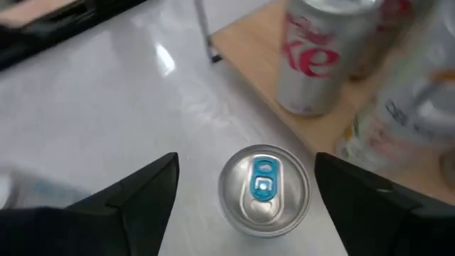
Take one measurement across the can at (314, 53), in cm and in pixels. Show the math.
Physical size: about 5.9 cm
Opposite edges: (281, 50), (358, 59)
Size in pixels = sqrt((358 - 281)^2 + (59 - 50)^2) = 78 px
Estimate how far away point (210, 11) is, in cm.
41.9
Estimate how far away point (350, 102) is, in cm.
24.6
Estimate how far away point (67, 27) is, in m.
0.414
